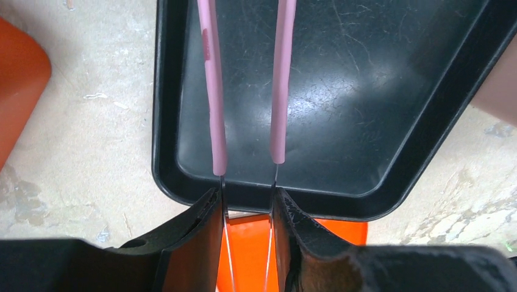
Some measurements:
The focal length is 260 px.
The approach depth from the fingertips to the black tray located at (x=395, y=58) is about 0.112 metres.
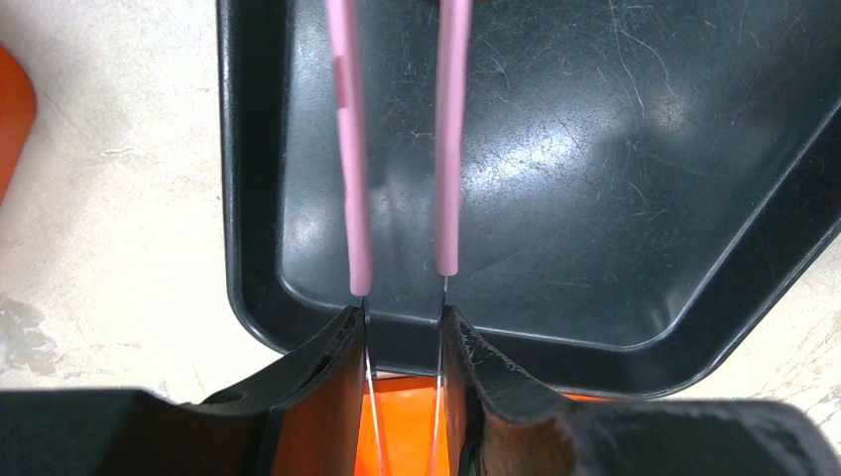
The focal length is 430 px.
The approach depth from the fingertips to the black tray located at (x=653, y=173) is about 0.062 metres.
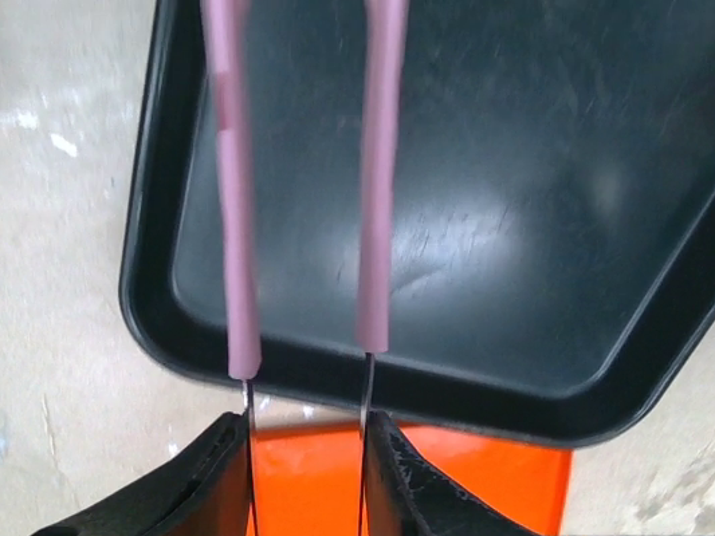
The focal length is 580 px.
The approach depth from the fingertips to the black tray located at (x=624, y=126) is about 0.126 metres.
